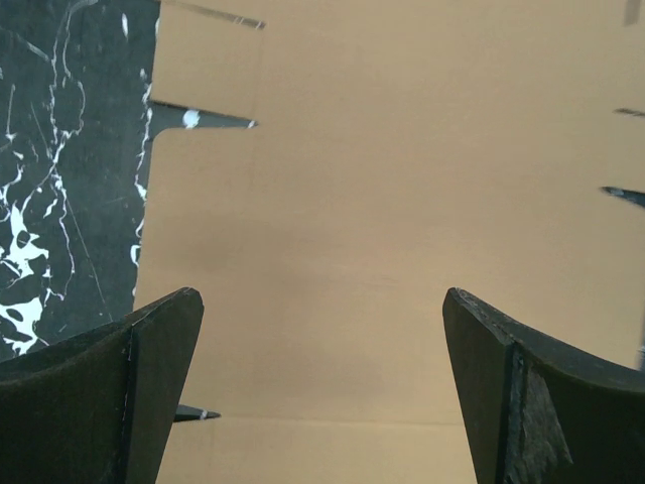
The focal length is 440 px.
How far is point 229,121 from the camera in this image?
0.866 feet

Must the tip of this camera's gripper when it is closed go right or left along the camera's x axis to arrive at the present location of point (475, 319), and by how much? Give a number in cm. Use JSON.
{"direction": "right", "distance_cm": 4.1}

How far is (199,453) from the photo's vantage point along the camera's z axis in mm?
272

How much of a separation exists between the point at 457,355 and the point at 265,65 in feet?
0.685

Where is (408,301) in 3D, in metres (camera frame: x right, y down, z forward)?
(0.058, 0.040, 0.290)

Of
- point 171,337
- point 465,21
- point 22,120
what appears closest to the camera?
point 171,337

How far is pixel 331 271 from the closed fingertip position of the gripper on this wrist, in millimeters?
131

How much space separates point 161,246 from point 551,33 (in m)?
0.297

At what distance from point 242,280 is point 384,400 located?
125mm

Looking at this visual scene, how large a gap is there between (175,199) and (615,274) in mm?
317

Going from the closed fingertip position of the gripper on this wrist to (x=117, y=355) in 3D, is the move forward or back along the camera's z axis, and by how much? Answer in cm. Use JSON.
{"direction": "back", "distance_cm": 5.4}

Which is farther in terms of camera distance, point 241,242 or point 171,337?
point 241,242

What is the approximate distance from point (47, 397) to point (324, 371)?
0.732 ft

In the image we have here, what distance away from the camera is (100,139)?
0.252 meters

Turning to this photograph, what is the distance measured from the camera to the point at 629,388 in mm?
58

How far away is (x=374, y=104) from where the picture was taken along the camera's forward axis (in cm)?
27.8

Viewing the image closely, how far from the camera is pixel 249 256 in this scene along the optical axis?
270 mm

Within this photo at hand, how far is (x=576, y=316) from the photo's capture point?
1.033 ft

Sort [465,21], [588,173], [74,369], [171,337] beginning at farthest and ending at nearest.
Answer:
[588,173] > [465,21] > [171,337] > [74,369]

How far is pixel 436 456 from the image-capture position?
11.86 inches

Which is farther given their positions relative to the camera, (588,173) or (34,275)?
(588,173)

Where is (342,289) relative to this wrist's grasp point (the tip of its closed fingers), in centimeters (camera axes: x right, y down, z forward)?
(1.4, 1.2, 13.3)

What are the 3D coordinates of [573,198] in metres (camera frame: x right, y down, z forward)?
(0.183, -0.032, 0.308)

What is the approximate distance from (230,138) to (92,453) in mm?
207

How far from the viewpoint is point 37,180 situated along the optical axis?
24.8 centimetres

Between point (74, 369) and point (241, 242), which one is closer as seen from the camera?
point (74, 369)

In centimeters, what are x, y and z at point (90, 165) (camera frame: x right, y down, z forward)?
(-13.1, -4.3, 25.2)
